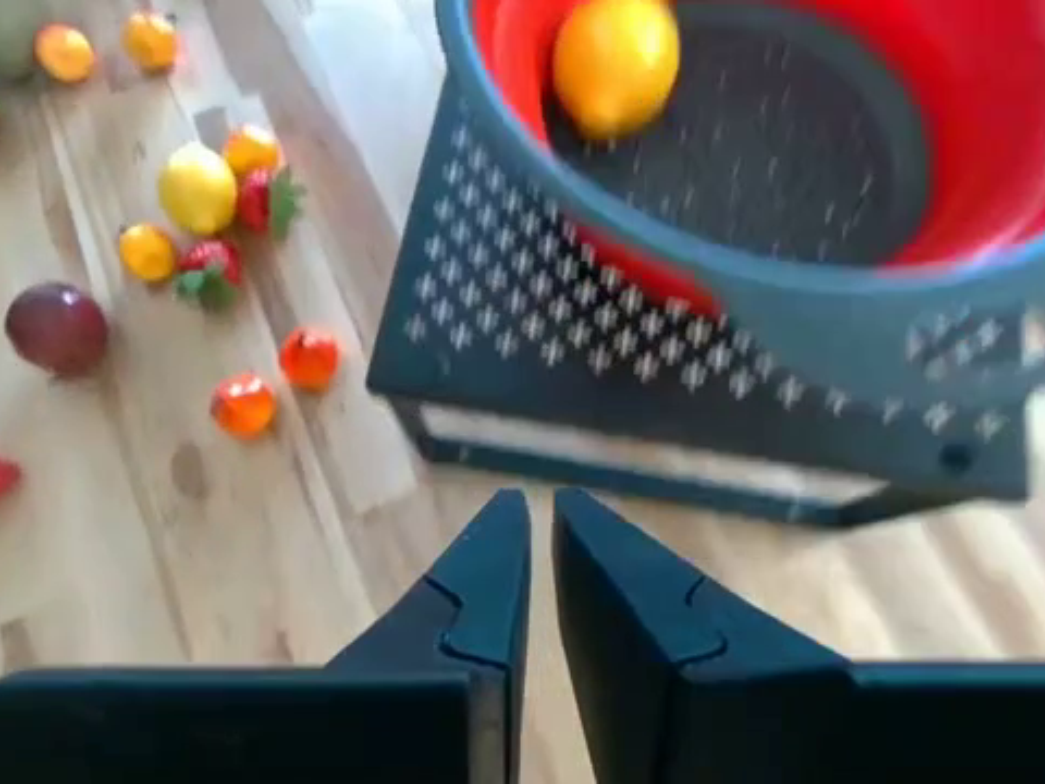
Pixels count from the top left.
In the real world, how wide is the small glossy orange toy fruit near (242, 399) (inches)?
1.2 inches
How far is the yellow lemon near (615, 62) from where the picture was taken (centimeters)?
23.2 centimeters
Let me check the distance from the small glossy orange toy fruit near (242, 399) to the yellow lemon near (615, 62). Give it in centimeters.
23.5 centimeters
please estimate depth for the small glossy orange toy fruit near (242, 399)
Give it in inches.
14.0 inches
